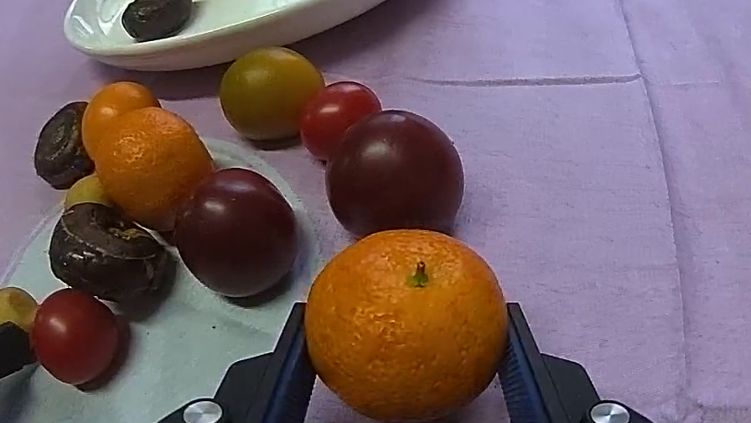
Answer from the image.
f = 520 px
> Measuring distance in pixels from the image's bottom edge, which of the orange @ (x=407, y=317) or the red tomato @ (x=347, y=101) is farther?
the red tomato
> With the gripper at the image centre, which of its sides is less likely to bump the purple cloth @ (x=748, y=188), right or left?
left
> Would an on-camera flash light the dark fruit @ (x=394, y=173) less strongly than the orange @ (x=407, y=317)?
yes
